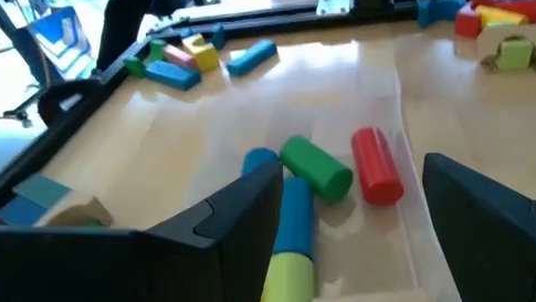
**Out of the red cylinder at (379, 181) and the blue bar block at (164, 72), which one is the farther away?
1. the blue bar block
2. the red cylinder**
1

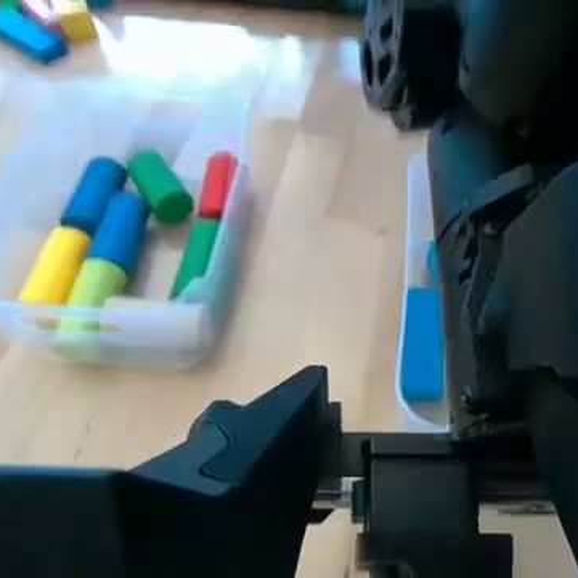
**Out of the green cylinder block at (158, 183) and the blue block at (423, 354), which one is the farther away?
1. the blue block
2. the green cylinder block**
2

